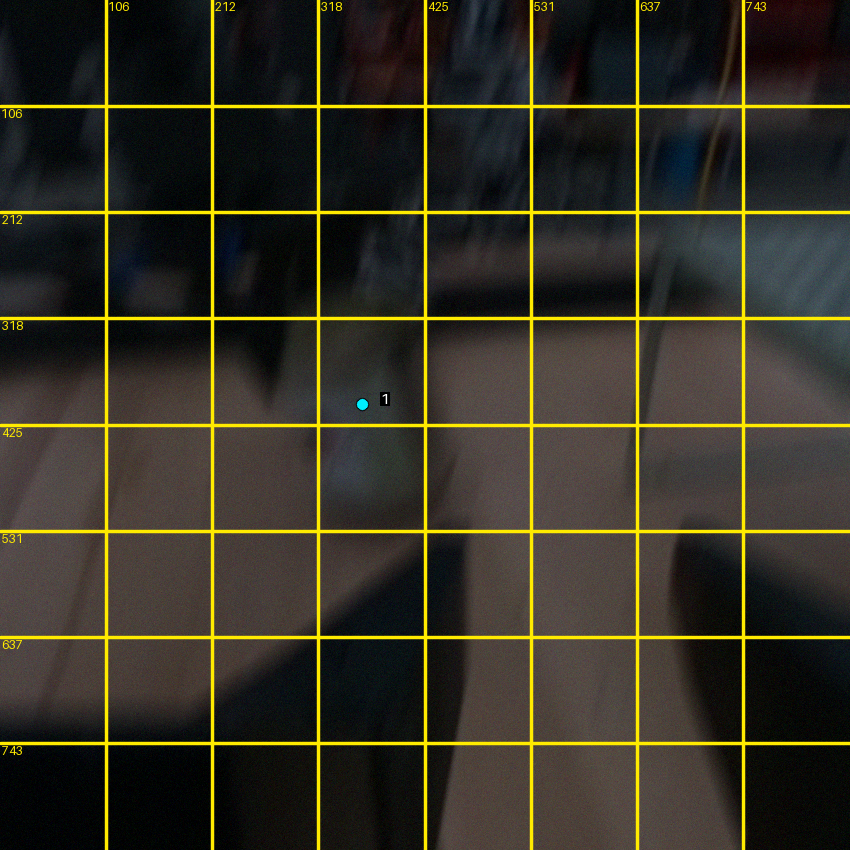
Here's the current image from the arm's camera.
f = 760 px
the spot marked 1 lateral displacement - 0.070 m to the left
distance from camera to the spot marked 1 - 0.342 m
